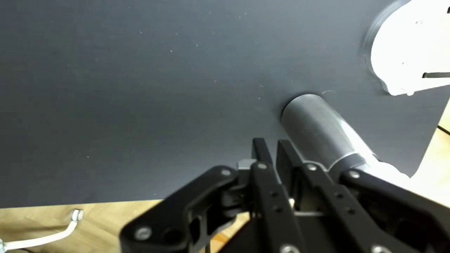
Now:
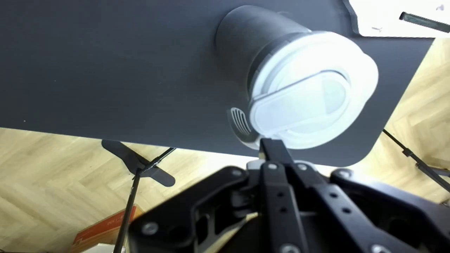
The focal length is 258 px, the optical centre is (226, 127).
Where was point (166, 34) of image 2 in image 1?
[244, 124]
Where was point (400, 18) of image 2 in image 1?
[423, 77]
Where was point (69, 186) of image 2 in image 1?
hidden
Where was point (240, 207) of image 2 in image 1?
on the gripper
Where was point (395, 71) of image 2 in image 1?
[426, 109]
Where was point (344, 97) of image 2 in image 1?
hidden
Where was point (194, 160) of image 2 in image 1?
hidden
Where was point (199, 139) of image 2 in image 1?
hidden
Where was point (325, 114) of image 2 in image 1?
hidden
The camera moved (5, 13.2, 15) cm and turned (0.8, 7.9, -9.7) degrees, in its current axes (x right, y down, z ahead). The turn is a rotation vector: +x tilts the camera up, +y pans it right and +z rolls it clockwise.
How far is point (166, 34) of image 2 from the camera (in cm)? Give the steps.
Match in image 1: (244, 124)
Lens distortion: small
With the camera's turn undone = (244, 124) rotated by (-0.8, -7.9, 9.7) degrees = (208, 128)
Disparity in y = 128 - 34 = 94 px
Pixels from centre = 128 - 127 = 1 px
Depth = (focal length * move down - pixels from centre * move ahead) / disparity = (258 * 13.2 - 1 * 15) / 94 = (3405.6 - 15) / 94 = 3390.6 / 94 = 36.1 cm
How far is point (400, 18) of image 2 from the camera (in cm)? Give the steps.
Match in image 1: (423, 77)
Lens distortion: small
With the camera's turn undone = (423, 77) rotated by (-0.8, -7.9, 9.7) degrees = (376, 113)
Disparity in y = 113 - 18 = 95 px
Pixels from centre = 113 - 127 = -14 px
Depth = (focal length * move down - pixels from centre * move ahead) / disparity = (258 * 13.2 - (-14) * 15) / 95 = (3405.6 - (-210)) / 95 = 3615.6 / 95 = 38.1 cm
